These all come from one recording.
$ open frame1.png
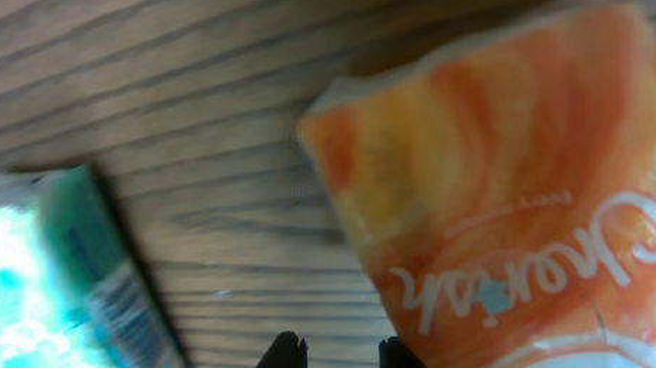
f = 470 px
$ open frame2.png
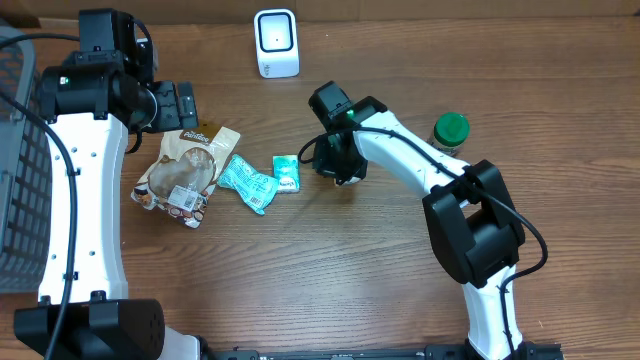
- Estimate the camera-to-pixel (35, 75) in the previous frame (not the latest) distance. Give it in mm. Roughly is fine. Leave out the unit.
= 117
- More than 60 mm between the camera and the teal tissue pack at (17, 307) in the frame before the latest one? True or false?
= True
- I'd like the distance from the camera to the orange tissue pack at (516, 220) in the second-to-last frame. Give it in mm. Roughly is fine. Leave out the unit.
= 75
